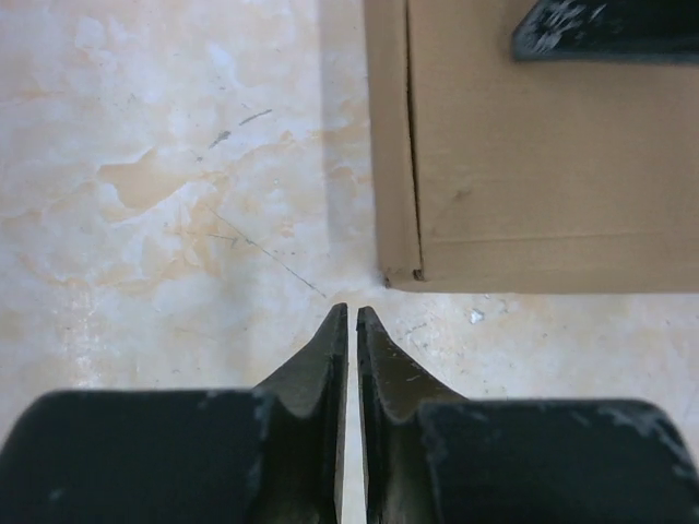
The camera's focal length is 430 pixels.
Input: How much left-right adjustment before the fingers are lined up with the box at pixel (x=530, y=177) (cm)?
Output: 7.5 right
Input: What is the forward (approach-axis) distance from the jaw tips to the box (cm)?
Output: 6.7
